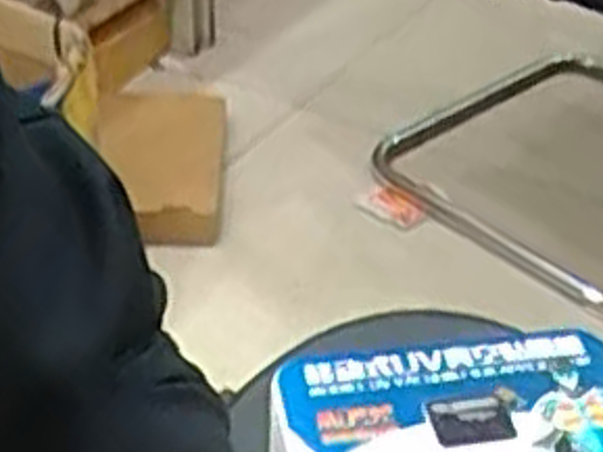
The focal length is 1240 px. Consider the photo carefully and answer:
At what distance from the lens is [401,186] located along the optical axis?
6.599ft

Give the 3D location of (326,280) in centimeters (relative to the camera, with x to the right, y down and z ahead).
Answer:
(3.7, 8.0, 182.4)

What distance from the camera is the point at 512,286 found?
1862 millimetres

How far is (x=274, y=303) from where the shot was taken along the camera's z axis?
6.034 ft

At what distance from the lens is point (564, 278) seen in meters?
1.82

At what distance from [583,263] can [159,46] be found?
90.8 centimetres

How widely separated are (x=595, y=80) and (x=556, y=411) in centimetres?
164.1

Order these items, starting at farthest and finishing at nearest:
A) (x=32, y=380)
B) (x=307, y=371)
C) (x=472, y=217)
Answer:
(x=472, y=217) → (x=307, y=371) → (x=32, y=380)

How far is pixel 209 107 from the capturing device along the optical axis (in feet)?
6.91

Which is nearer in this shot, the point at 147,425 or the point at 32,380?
the point at 32,380

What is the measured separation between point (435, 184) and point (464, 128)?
0.16 metres

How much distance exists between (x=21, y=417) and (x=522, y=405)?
19.49 inches

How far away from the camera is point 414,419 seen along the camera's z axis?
29.56 inches

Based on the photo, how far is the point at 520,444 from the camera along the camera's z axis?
738mm

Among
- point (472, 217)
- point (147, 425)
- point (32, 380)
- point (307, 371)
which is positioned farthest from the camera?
point (472, 217)

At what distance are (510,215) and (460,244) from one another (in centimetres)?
15.6

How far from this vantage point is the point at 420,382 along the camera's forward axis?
78.8 centimetres

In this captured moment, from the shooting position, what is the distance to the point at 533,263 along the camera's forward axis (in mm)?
1831

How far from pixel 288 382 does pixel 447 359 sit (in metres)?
0.11

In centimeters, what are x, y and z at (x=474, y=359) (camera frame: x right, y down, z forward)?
(11.2, 8.6, 79.4)

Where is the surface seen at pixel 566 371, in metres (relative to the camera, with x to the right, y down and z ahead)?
(0.169, 0.093, 0.781)

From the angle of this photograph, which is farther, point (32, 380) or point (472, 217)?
point (472, 217)

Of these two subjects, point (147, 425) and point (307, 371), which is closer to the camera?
point (147, 425)
